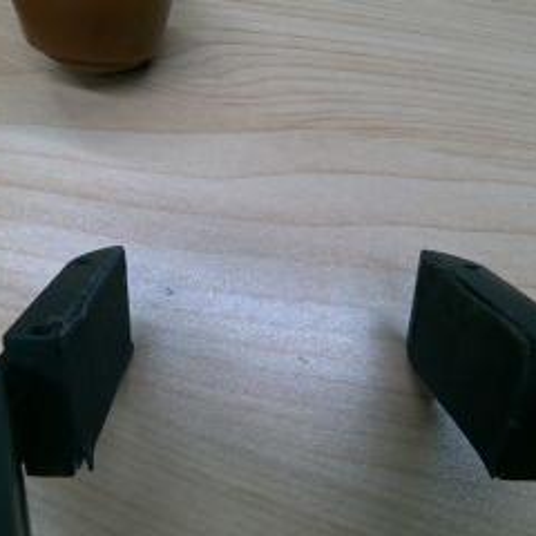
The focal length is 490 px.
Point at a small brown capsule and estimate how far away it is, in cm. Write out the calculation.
Location: (90, 27)
Opposite edges: (25, 36), (161, 36)
Apparent span = 161 − 25 = 136 px
Real span ≈ 3.6 cm
Distance from the camera = focal length × real span ÷ apparent span = 490 × 3.6 ÷ 136 = 13.0 cm
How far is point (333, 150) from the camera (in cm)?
13.4
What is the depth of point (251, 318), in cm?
10.9
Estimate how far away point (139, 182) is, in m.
0.128
